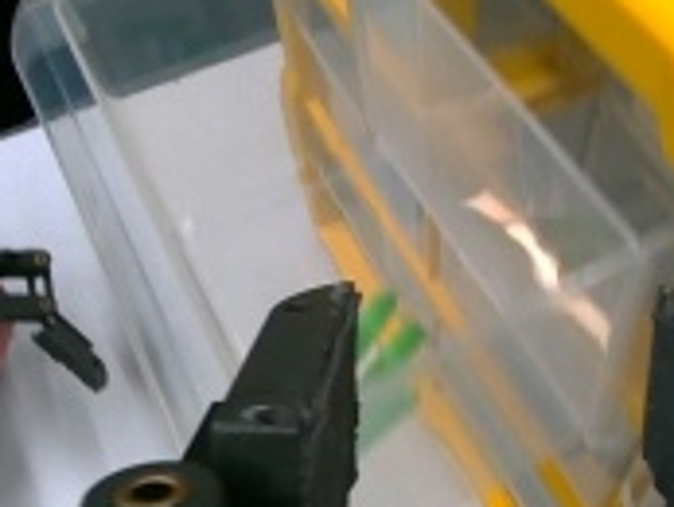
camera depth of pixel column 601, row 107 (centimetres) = 29
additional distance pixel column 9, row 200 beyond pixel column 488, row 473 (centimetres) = 37
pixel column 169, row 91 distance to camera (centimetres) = 22
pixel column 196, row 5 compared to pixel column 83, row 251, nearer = pixel column 196, row 5
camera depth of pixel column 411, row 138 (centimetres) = 21
